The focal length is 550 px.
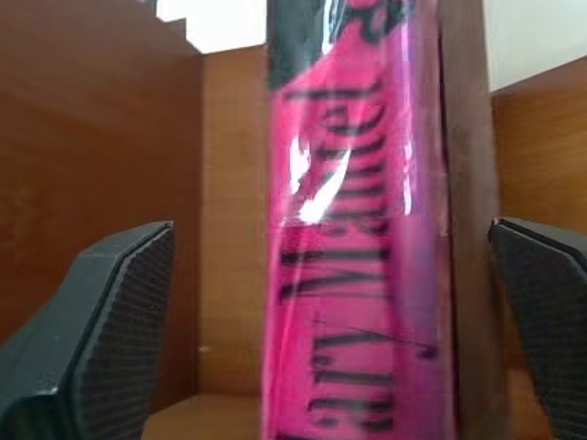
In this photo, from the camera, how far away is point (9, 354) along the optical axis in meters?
0.066

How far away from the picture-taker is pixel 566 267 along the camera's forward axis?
81 millimetres

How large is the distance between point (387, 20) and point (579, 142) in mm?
236

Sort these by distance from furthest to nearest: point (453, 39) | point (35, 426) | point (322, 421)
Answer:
1. point (453, 39)
2. point (322, 421)
3. point (35, 426)

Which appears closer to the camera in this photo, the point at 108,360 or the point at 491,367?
the point at 108,360

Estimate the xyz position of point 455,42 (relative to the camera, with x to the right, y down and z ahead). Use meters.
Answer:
(0.032, -0.036, 0.108)

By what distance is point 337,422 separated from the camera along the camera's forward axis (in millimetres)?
81

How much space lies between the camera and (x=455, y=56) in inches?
4.22

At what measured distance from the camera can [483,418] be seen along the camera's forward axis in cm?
10.0

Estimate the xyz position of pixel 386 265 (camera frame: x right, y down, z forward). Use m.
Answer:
(0.014, 0.007, 0.084)

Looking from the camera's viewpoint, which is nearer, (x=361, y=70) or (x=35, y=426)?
(x=35, y=426)

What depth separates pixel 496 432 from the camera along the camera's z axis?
0.101 m

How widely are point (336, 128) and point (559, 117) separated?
0.818 ft

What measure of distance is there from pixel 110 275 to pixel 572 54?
11.71 inches

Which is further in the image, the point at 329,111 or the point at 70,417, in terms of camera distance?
the point at 329,111

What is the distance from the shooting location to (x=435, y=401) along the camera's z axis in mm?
82

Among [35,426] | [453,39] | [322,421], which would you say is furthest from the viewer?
[453,39]

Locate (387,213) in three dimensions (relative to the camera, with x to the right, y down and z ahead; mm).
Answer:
(15, -1, 85)

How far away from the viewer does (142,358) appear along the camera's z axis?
86 mm

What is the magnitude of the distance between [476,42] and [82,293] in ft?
0.297

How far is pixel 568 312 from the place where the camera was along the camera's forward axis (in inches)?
3.21

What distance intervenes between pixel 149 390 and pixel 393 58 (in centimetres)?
6.7
